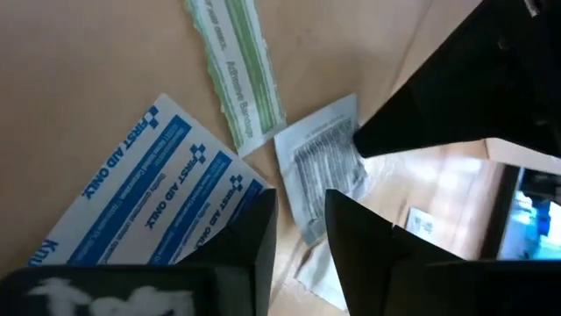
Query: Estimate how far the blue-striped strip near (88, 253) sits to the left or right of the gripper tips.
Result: 55mm to the left.
